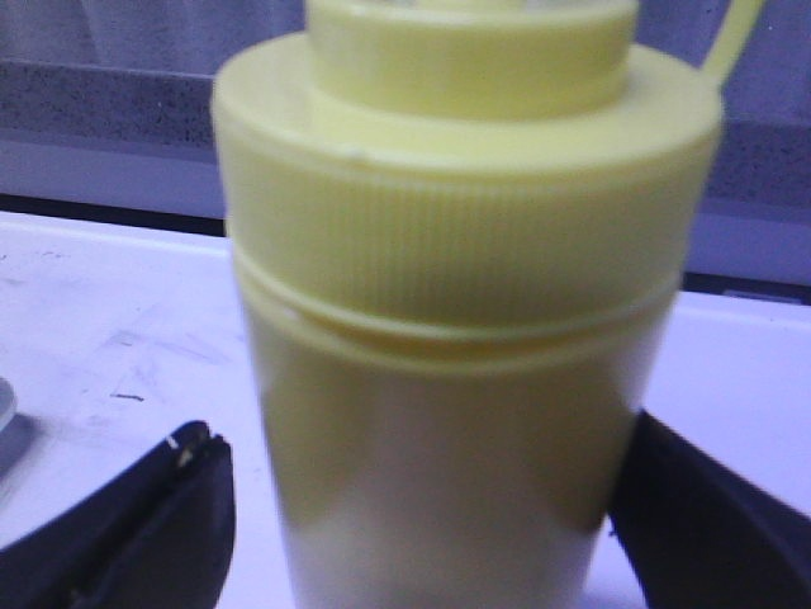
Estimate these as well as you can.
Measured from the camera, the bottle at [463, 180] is 6.9 centimeters away.
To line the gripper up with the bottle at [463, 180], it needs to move 0.4 centimeters to the right.
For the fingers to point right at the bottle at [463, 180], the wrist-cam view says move up.
